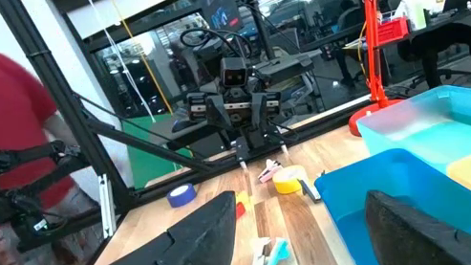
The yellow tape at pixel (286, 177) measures 58 mm across.
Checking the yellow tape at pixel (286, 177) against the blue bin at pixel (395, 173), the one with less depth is the blue bin.
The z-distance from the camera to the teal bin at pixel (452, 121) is 580 mm.
